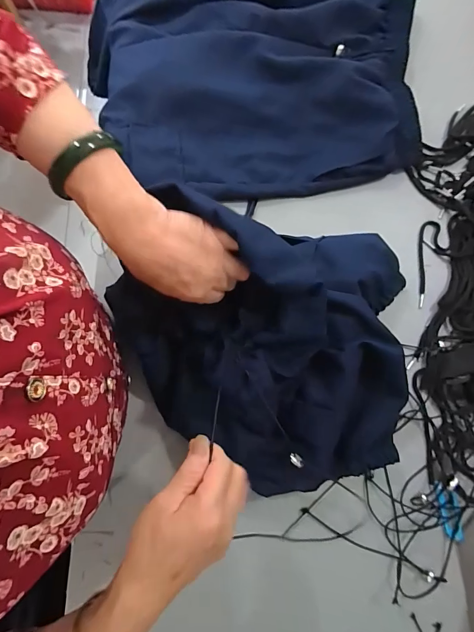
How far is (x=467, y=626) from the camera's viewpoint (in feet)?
1.353

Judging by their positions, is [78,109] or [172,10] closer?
[78,109]

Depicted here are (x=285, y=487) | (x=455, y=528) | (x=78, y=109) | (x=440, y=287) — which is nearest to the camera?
(x=78, y=109)

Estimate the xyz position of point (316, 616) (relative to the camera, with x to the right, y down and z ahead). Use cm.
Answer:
(9.4, 35.4, 41.1)

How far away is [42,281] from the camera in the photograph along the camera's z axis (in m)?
0.245

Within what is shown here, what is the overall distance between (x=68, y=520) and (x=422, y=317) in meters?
0.469

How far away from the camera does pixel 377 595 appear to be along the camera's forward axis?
41.8cm

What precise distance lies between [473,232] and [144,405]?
50.5 centimetres

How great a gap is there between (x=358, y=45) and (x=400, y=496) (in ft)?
2.097

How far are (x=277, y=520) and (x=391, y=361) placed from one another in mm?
233

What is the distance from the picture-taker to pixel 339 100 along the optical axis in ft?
1.642

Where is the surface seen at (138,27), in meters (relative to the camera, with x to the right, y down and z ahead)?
(-0.149, -0.437, 0.526)

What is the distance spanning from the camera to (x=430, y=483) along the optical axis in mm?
444

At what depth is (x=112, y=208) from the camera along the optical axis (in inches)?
10.93

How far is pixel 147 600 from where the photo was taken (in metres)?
0.238

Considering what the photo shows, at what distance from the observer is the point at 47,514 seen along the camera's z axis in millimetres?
224

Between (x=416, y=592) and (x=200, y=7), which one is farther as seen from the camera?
(x=200, y=7)

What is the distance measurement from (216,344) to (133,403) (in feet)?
0.562

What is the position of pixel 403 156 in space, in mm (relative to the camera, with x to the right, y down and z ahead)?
(238, -228, 497)

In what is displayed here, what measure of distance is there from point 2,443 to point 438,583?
506 mm

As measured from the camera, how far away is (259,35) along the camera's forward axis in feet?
1.656

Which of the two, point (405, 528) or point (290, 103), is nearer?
point (405, 528)

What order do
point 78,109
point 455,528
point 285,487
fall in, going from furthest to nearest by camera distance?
point 455,528
point 285,487
point 78,109
